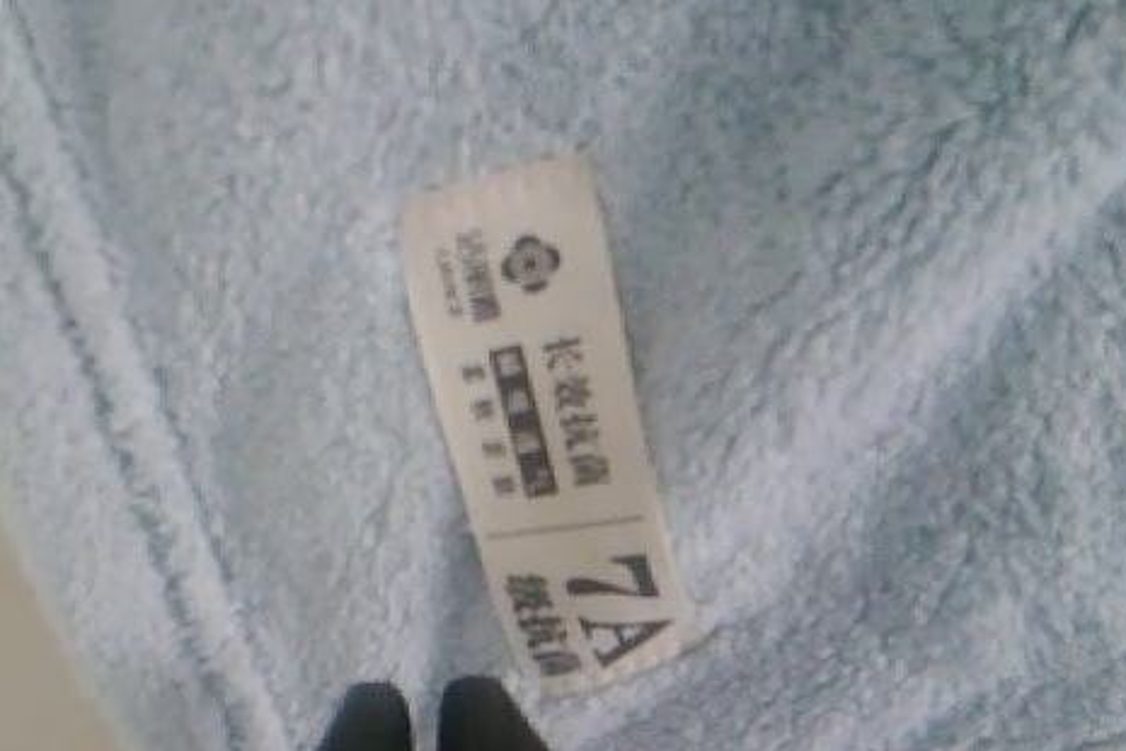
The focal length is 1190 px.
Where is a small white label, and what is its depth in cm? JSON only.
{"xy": [512, 294], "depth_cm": 12.1}
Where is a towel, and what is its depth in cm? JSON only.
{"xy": [904, 199], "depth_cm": 10.9}
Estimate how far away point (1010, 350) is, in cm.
11.8
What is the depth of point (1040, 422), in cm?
12.0
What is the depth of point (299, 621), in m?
0.14
